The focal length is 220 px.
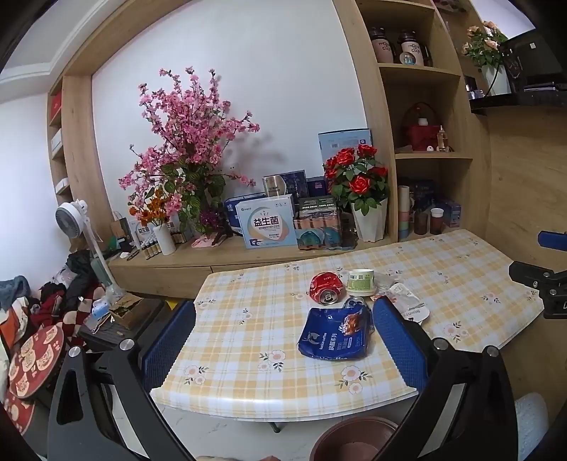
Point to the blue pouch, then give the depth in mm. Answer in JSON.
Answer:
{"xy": [335, 331], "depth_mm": 454}

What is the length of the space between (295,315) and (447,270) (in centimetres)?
52.7

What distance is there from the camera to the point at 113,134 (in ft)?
4.230

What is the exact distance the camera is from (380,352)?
39.4cm

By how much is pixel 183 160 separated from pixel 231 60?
681 mm

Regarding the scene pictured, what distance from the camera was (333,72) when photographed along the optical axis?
92.6cm

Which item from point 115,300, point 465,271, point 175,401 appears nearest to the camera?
point 175,401

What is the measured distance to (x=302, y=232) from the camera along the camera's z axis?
0.947 m

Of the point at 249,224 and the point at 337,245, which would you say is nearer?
the point at 337,245

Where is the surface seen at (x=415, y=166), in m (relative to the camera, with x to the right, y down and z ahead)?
(0.736, -0.381, 1.000)

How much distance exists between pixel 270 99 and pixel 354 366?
4.111ft

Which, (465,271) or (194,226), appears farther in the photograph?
(194,226)

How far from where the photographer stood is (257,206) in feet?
3.333

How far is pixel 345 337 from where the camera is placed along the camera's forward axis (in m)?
0.428

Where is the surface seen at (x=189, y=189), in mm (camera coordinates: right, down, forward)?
(-502, -249, 1086)

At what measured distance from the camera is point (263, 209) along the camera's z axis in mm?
1014

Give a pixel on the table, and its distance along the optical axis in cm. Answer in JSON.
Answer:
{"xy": [247, 382], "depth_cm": 38.6}

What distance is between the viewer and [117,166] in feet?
4.630

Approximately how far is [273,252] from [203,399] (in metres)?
0.744
